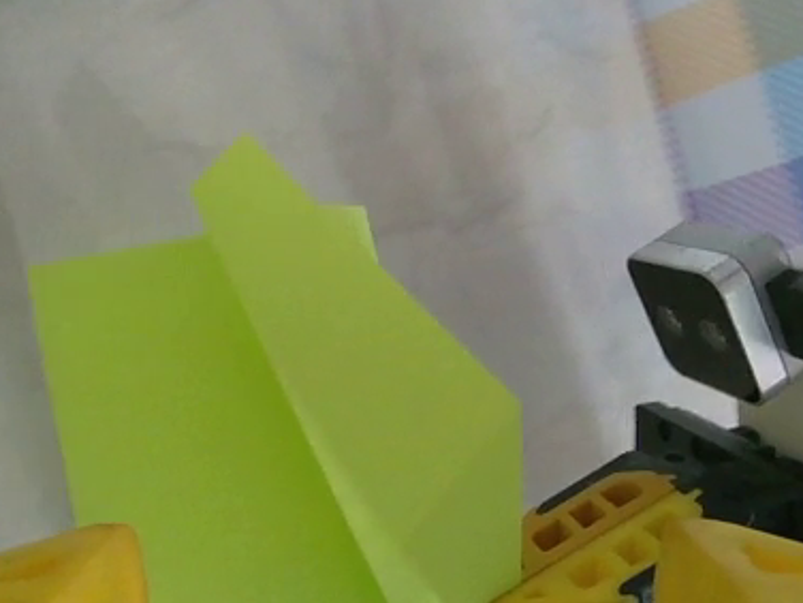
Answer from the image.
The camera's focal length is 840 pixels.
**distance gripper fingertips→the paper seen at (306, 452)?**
About 12.0 centimeters.

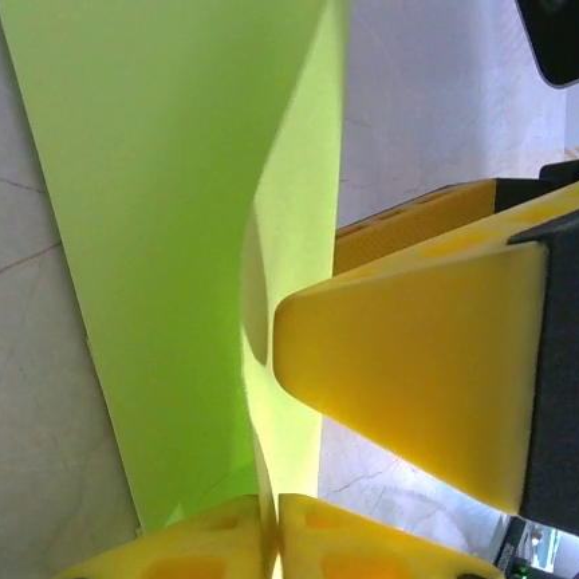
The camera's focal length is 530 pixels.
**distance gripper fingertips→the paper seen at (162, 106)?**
About 7.5 centimeters.

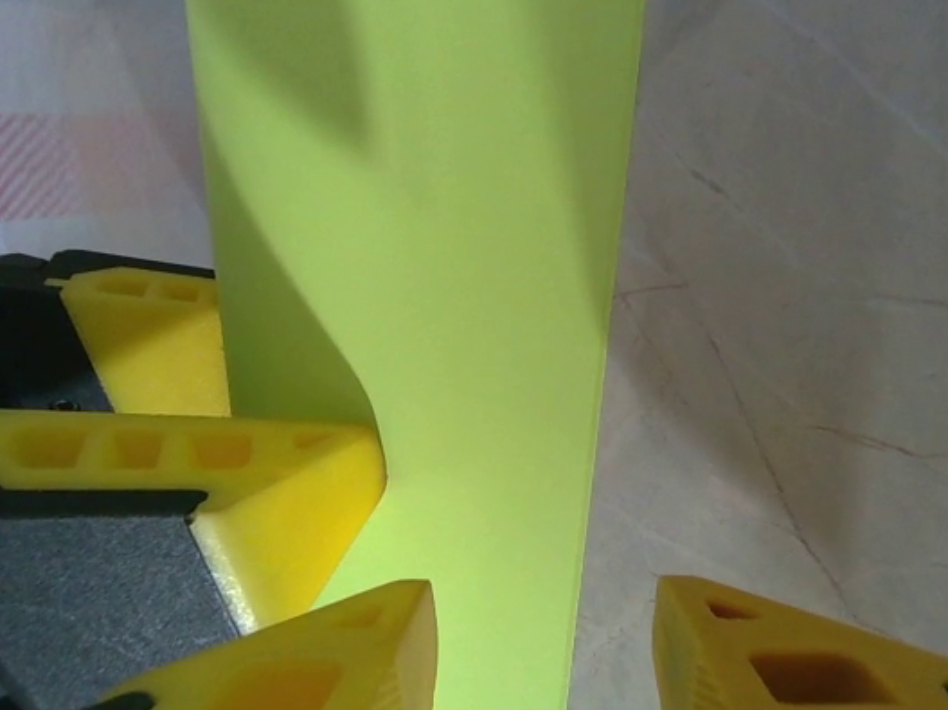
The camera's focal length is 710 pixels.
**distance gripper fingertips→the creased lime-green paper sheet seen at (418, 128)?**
About 7.6 centimeters.

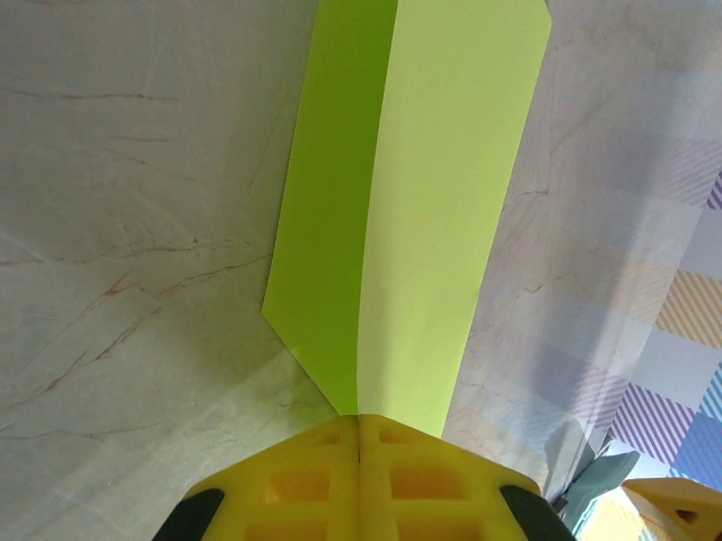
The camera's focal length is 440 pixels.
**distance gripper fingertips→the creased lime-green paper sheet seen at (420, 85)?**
About 8.0 centimeters.

